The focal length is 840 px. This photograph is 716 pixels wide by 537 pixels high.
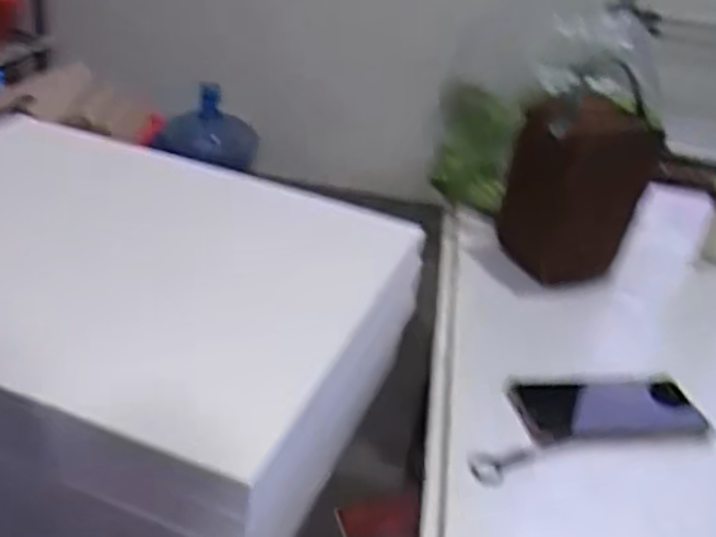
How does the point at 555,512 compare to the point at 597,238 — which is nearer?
the point at 555,512

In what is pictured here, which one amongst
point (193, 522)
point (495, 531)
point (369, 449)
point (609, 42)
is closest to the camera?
point (193, 522)

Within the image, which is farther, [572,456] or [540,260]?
[540,260]

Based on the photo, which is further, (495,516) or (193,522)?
(495,516)

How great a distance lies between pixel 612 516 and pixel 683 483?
0.228ft

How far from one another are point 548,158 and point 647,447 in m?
0.35

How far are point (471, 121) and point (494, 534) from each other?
23.45 inches

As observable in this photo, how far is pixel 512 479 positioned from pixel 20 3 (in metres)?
1.84

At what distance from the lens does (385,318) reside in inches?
27.62

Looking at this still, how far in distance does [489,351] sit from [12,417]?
552 mm

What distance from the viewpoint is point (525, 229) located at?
1009 mm

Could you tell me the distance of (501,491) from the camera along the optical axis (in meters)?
0.66

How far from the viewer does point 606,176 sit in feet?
3.01

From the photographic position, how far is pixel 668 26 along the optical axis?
5.874ft

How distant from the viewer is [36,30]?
2.15m

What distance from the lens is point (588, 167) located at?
2.979 feet

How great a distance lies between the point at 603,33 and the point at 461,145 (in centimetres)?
23.0

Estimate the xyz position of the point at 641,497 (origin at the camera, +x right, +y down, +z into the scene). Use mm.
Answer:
(229, 184, 685)

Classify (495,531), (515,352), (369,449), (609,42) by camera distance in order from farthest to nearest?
(369,449)
(609,42)
(515,352)
(495,531)

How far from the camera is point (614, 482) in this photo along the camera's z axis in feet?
2.26

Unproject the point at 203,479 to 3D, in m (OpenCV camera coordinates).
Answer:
(-0.086, 0.117, 0.470)

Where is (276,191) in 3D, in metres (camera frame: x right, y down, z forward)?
(-0.074, -0.070, 0.764)

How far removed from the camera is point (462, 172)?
1.11m
